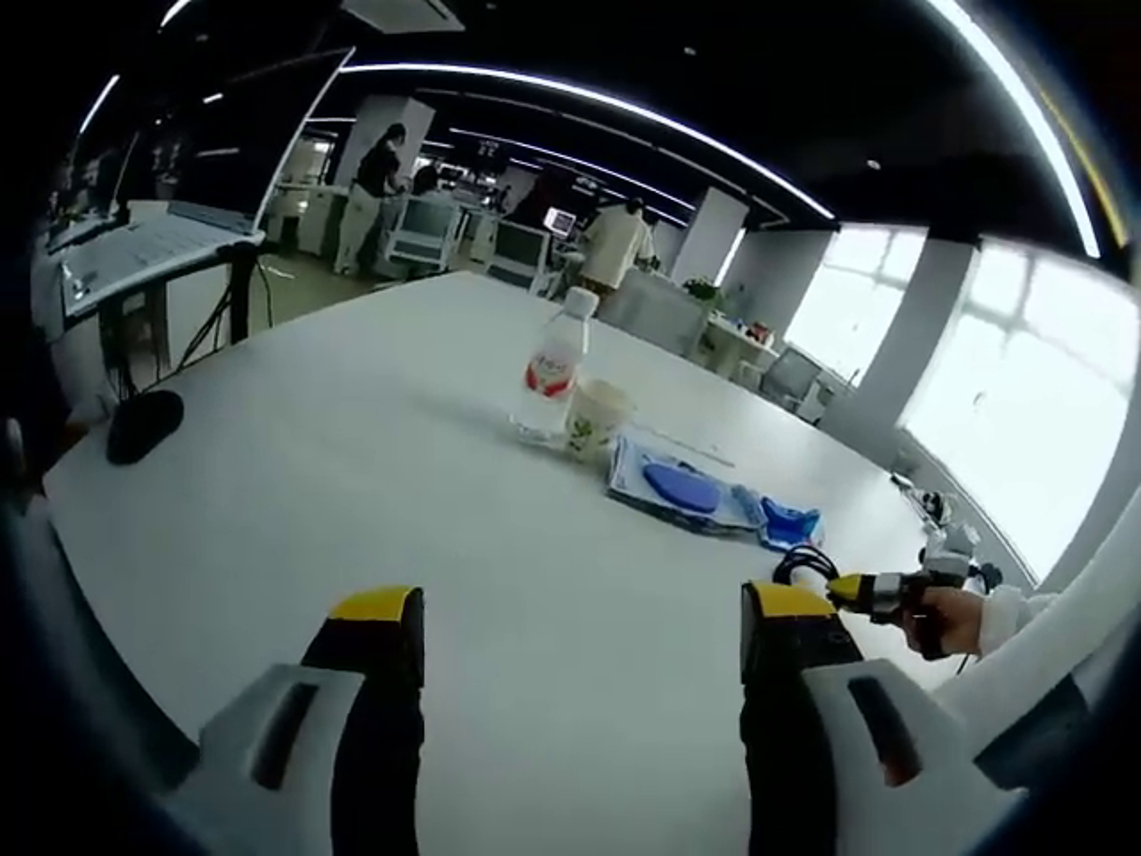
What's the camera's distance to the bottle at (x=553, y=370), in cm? 37.6cm
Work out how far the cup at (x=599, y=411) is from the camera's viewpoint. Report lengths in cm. 39.3cm
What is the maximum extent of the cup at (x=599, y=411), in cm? 9.2cm
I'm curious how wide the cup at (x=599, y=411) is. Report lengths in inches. 2.2in
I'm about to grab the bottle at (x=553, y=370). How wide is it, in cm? 4.7cm
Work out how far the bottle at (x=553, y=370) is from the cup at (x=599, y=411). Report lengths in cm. 6.5cm
